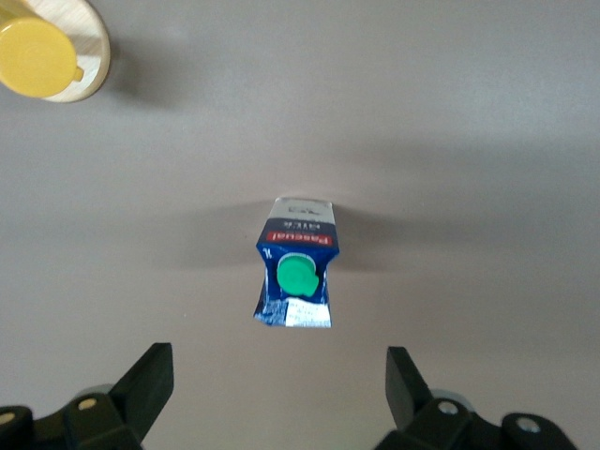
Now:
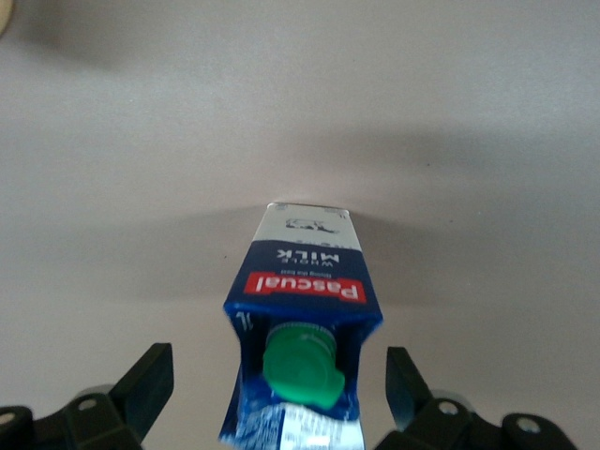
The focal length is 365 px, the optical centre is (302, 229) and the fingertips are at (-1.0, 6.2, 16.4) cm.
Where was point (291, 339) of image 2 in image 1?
[291, 261]
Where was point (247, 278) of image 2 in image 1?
[267, 234]
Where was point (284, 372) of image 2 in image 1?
[287, 278]
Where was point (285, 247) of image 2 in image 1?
[288, 221]
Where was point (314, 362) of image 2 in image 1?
[303, 272]
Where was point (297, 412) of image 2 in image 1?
[295, 302]
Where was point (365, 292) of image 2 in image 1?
[332, 240]
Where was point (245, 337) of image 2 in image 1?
[267, 261]
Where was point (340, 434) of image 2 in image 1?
[317, 312]
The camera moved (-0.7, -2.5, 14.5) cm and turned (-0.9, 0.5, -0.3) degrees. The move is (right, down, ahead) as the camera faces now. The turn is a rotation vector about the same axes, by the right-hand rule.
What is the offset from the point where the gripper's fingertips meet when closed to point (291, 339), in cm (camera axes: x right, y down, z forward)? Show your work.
Match in image 1: (291, 261)
Lens distortion: small
Corrected for the turn = (291, 261) rotated by (0.9, -0.5, 0.3) degrees = (288, 255)
Parallax in y = 255 - 339 = -84 px
Pixels from centre = 255 - 229 = 26 px
Depth = (focal length * move down - pixels from centre * move ahead) / parallax = (365 * (-2.5) - 26 * 14.5) / (-84) = (-912.5 - 377) / (-84) = -1289.5 / (-84) = 15.4 cm
Right of the camera = (x - centre x) * depth / focal length = (291 - 302) * 15.4 / 365 = -0.5 cm
Down from the camera = (y - centre y) * depth / focal length = (339 - 229) * 15.4 / 365 = 4.6 cm
Offset = (right, down, depth) - fingertips = (-0.5, 4.6, 15.4) - (-1.0, 6.2, 16.4) = (0.5, -1.6, -1.0) cm
Between the fingers? maybe
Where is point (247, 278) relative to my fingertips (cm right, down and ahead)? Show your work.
Match in image 1: (267, 234)
Lens distortion: small
Corrected for the turn = (267, 234) rotated by (0.9, -0.5, 0.3) degrees = (264, 228)
Parallax in y = 228 - 278 = -50 px
Pixels from centre = 228 - 229 = -1 px
Depth = (focal length * move down - pixels from centre * move ahead) / parallax = (365 * (-2.5) - (-1) * 14.5) / (-50) = (-912.5 - (-14.5)) / (-50) = -898 / (-50) = 18.0 cm
Right of the camera = (x - centre x) * depth / focal length = (247 - 302) * 18.0 / 365 = -2.7 cm
Down from the camera = (y - centre y) * depth / focal length = (278 - 229) * 18.0 / 365 = 2.4 cm
Offset = (right, down, depth) - fingertips = (-2.7, 2.4, 18.0) - (-1.0, 6.2, 16.4) = (-1.7, -3.8, 1.6) cm
Between the fingers? no
